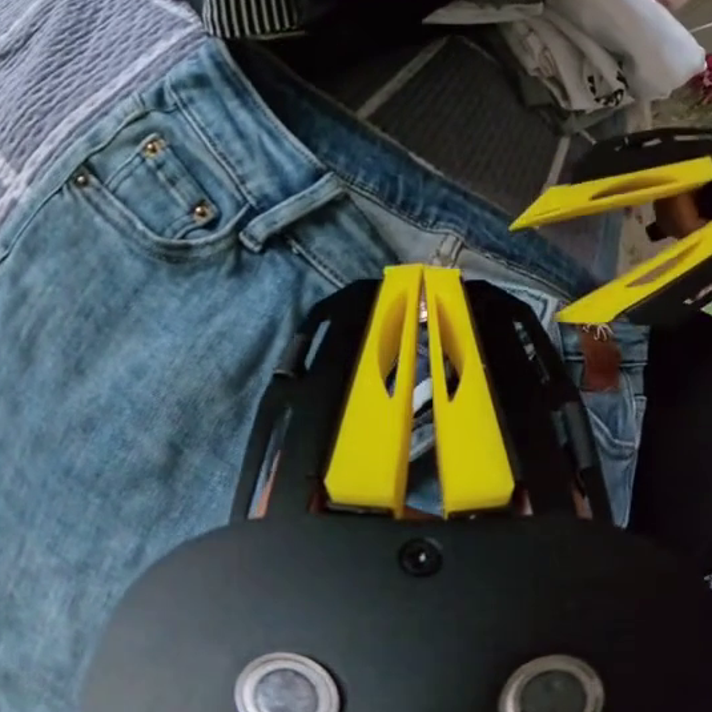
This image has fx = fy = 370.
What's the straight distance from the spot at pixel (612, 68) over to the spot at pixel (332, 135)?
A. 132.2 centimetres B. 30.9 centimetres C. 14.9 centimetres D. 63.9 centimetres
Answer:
B.
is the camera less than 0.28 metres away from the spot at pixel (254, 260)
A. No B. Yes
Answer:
B.
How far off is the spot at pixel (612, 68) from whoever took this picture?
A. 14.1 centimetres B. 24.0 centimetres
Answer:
B.
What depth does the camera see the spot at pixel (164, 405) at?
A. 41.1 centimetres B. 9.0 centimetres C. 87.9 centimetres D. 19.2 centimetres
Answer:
D.
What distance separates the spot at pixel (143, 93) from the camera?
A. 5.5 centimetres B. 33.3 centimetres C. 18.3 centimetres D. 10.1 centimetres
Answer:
C.
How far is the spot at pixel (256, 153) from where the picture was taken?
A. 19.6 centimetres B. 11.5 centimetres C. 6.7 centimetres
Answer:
A.
